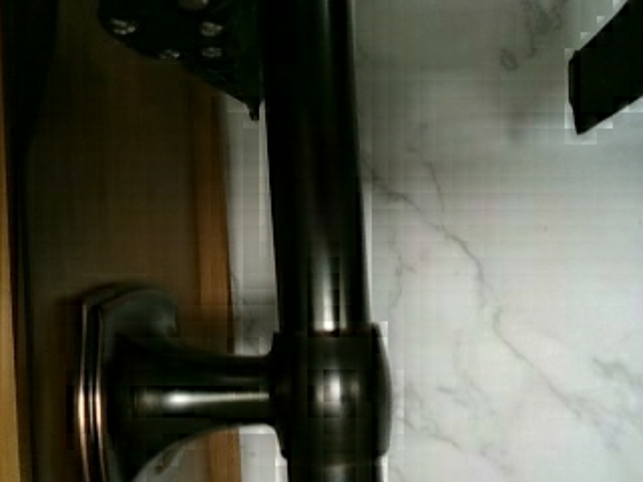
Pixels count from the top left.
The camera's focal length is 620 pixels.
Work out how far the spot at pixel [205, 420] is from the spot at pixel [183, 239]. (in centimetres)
Looks like 6.7 centimetres.
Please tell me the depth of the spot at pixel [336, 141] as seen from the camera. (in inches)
I'd estimate 5.4 inches.
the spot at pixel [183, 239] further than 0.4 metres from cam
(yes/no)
No
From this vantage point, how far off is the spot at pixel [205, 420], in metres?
The spot at pixel [205, 420] sits about 0.138 metres away.
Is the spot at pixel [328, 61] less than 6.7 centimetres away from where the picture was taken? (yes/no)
No
